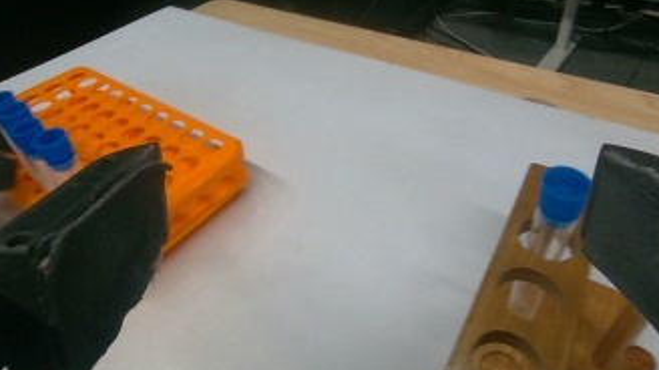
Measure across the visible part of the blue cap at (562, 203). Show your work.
True span ≈ 2.2 cm
Opposite edges: (558, 226), (569, 167)
Span in the image = √((569 - 558)² + (226 - 167)²) = 60 px
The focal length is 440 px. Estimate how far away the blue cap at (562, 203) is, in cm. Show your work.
Distance = focal length · true span / span in the image = 440 · 2.2 / 60 = 16.1 cm
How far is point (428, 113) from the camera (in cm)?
40.0
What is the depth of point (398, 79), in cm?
45.0
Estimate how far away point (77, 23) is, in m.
1.13
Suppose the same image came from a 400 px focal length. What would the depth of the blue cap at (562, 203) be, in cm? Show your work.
Distance = focal length · true span / span in the image = 400 · 2.2 / 60 = 14.7 cm
